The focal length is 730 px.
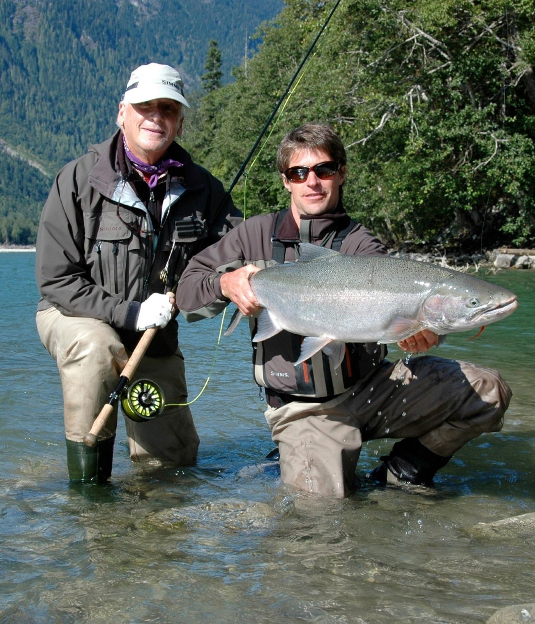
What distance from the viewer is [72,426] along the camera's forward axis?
429 cm

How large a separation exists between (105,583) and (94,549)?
394 millimetres

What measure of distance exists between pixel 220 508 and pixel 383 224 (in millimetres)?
31701

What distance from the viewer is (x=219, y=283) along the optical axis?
3.98 meters

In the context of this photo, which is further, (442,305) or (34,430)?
(34,430)

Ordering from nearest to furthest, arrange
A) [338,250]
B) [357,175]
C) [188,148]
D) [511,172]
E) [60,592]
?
1. [60,592]
2. [338,250]
3. [511,172]
4. [357,175]
5. [188,148]

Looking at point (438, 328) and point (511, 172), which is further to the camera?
point (511, 172)

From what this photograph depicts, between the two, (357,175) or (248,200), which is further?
(248,200)

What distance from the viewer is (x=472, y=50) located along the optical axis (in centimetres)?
2219

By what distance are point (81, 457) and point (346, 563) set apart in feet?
6.10

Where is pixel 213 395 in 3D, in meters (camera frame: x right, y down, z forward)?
(-0.55, 0.85, 7.46)

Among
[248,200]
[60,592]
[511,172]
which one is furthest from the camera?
[248,200]

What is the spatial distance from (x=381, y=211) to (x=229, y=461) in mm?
25236

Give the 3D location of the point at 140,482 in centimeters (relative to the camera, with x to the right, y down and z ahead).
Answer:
(-80, 107, 457)

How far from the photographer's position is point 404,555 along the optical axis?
3.30 m

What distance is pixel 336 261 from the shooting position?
12.0ft

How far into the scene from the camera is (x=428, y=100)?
23.1 meters

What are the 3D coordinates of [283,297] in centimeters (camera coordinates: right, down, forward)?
(8, -7, 373)

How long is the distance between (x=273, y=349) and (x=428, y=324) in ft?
3.36

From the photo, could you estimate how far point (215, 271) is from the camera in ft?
13.8

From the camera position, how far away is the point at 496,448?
17.7 ft

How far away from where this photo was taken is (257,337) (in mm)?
3949

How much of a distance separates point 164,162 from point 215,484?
2071mm
